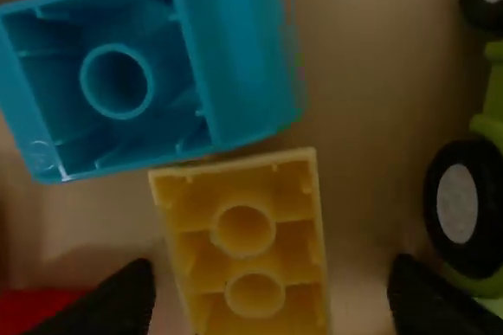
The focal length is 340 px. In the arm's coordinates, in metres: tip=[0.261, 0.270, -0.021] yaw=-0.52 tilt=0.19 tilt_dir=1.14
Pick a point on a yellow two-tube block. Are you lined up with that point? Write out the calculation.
Yellow two-tube block: pixel (246, 258)
Where the gripper would land: (272, 275)
Gap right in the picture ≈ -0.005 m
Gap up in the picture ≈ 0.017 m
Picture right, in the arm's axes = (cos(yaw), sin(yaw)) = (cos(-0.52), sin(-0.52)) = (0.868, -0.497)
Picture up, in the arm's axes = (-sin(yaw), cos(yaw)) = (0.497, 0.868)
Move = gap right × picture right + gap up × picture up = -0.005 × (0.868, -0.497) + 0.017 × (0.497, 0.868) = (0.004, 0.017) m
New position = tip + move = (0.261, 0.270) + (0.004, 0.017) = (0.265, 0.287) m
Distance to move = √(0.004² + 0.017²) = 0.017 m
Lined up (within 0.02 m)? 0.017 < 0.02, so yes
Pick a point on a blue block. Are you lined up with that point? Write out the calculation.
Blue block: pixel (236, 54)
Where the gripper would land: (272, 275)
Gap right in the picture ≈ -0.005 m
Gap up in the picture ≈ 0.059 m
Picture right, in the arm's axes = (cos(yaw), sin(yaw)) = (cos(-0.52), sin(-0.52)) = (0.868, -0.497)
Picture up, in the arm's axes = (-sin(yaw), cos(yaw)) = (0.497, 0.868)
Move = gap right × picture right + gap up × picture up = -0.005 × (0.868, -0.497) + 0.059 × (0.497, 0.868) = (0.025, 0.054) m
New position = tip + move = (0.261, 0.270) + (0.025, 0.054) = (0.286, 0.324) m
Distance to move = √(0.025² + 0.054²) = 0.060 m
Lined up (within 0.02 m)? 0.060 ≥ 0.02, so no
